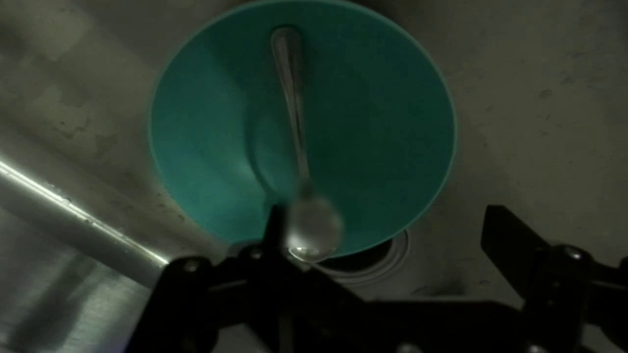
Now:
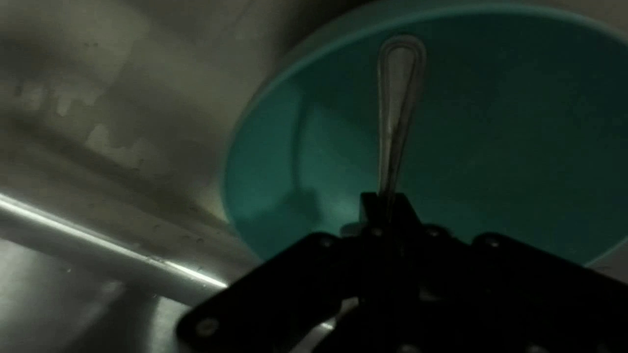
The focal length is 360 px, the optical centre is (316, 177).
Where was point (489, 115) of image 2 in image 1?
[371, 100]
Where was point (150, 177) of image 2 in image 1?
[95, 139]
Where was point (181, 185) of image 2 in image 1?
[123, 149]
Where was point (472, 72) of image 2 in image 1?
[357, 64]
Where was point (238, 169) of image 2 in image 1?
[178, 116]
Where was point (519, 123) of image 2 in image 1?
[388, 106]
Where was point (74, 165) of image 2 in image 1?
[22, 119]
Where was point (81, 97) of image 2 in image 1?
[46, 54]
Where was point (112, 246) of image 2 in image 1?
[46, 195]
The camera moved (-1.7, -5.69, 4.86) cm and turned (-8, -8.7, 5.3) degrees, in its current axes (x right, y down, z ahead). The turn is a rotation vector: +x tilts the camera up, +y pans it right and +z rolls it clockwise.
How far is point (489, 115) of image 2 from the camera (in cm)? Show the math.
Match in image 1: (371, 100)
Lens distortion: small
Corrected for the turn = (371, 100) rotated by (8, 8.7, -5.3) degrees = (422, 34)
Disparity in y = 34 − 115 = -81 px
Pixels from centre = 34 − 177 = -143 px
Depth = (focal length × move down − pixels from centre × move ahead) / disparity = (360 × (-5.69) − (-143) × 4.86) / (-81) = (-2048.4 − (-694.98)) / (-81) = -1353.42 / (-81) = 16.7 cm
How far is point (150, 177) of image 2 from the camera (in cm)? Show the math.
Match in image 1: (95, 139)
Lens distortion: small
Corrected for the turn = (95, 139) rotated by (8, 8.7, -5.3) degrees = (156, 109)
Disparity in y = 109 − 177 = -68 px
Pixels from centre = 109 − 177 = -68 px
Depth = (focal length × move down − pixels from centre × move ahead) / disparity = (360 × (-5.69) − (-68) × 4.86) / (-68) = (-2048.4 − (-330.48)) / (-68) = -1717.92 / (-68) = 25.3 cm
